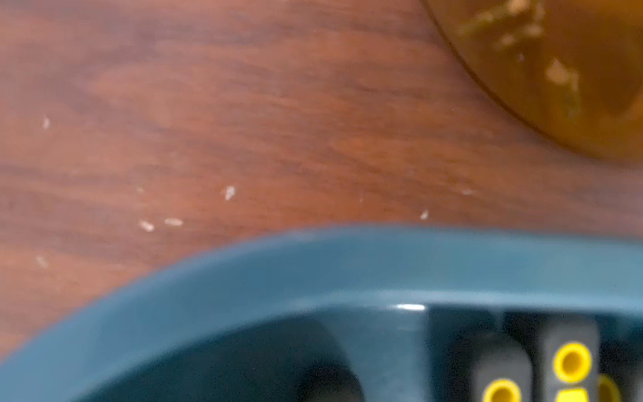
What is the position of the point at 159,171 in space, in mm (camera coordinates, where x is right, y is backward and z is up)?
(-38, -93, 6)

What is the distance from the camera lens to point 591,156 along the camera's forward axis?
101 millimetres

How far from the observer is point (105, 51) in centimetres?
9.3

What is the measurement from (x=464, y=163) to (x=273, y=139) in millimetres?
48

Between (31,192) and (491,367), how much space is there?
0.11 metres

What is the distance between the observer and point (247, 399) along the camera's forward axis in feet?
0.30

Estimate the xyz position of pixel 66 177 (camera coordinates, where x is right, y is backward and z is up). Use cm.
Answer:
(-5.9, -9.1, 0.5)

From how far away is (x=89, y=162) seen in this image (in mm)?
92

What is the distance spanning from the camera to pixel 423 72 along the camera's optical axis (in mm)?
99

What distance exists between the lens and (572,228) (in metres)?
0.10

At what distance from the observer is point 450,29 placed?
0.318 ft

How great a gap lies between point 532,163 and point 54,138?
11.5cm

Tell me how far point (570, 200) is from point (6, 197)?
13.6 centimetres

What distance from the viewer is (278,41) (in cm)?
9.6

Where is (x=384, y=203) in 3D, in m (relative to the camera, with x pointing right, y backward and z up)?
(0.016, -0.097, -0.001)

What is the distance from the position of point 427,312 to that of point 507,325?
0.02m

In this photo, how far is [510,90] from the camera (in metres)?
0.10
